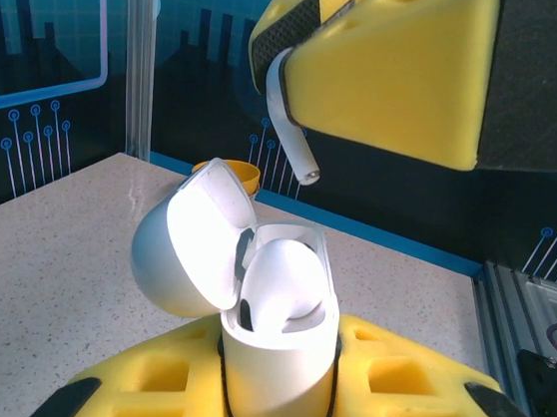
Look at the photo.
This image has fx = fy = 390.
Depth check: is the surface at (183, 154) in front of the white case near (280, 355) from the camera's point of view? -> no
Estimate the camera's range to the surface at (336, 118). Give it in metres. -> 0.079 m
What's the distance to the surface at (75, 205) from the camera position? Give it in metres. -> 0.611 m
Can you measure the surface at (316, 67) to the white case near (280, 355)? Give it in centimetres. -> 5.2 cm
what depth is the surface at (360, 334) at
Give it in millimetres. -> 78 mm
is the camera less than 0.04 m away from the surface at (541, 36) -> no
